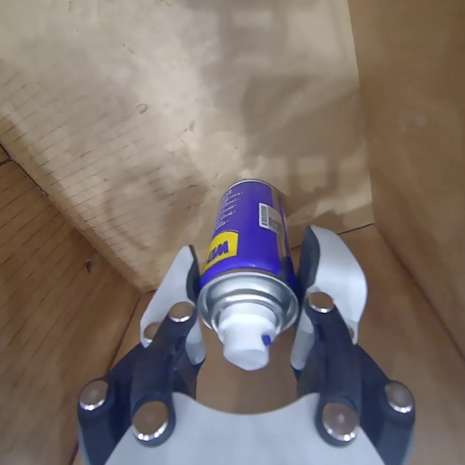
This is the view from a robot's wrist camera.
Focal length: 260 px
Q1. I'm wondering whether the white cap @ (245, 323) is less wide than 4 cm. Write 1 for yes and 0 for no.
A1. 1

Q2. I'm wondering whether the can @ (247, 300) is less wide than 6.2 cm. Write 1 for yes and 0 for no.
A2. 1

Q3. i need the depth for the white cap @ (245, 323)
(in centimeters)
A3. Roughly 9.3 cm.

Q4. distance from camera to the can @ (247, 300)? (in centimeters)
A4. About 9.8 cm.

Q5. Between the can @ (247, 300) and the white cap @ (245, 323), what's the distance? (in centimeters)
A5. Straight line: 0.8 cm.

